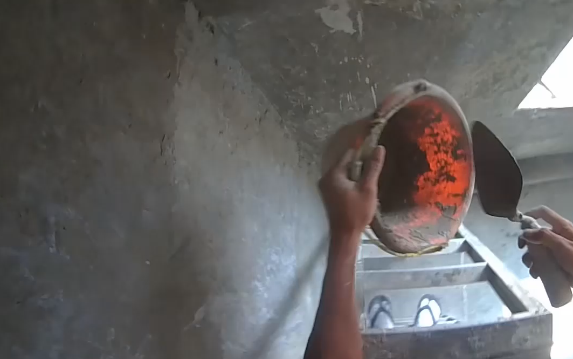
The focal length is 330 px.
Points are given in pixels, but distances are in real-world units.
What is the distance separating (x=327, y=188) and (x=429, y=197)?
11.72 inches

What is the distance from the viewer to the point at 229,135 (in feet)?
2.726

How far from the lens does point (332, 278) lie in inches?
16.26

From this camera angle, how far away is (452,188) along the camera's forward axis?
1.946 ft

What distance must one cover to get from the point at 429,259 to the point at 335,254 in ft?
6.275

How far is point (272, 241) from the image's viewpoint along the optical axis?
43.46 inches

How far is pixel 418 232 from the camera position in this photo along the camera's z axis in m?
0.549

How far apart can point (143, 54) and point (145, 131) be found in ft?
0.414

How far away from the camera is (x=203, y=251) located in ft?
2.214

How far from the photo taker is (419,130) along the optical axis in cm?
61.7

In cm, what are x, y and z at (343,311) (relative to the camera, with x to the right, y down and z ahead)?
(6.4, 16.7, 39.5)

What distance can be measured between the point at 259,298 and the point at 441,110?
712 mm

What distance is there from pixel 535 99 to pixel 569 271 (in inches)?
48.61

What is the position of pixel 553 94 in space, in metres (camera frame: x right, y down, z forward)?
(1.186, -0.380, 1.109)

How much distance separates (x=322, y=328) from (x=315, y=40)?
66.6 cm

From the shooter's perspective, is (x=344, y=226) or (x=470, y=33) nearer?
(x=344, y=226)

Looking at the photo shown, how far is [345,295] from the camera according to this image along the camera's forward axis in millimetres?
403

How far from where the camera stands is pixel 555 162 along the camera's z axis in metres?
1.734

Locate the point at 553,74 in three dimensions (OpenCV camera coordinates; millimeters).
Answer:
(1200, -485, 1101)
